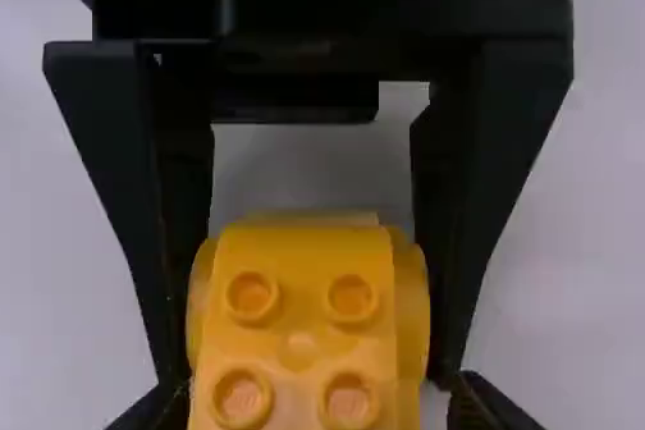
Prompt: The yellow block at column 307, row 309 — how much sideways and how much up or down to line up?
Response: 0.003 m to the left / 0.022 m up

Prompt: Estimate the camera's range to the yellow block.
Response: About 0.084 m

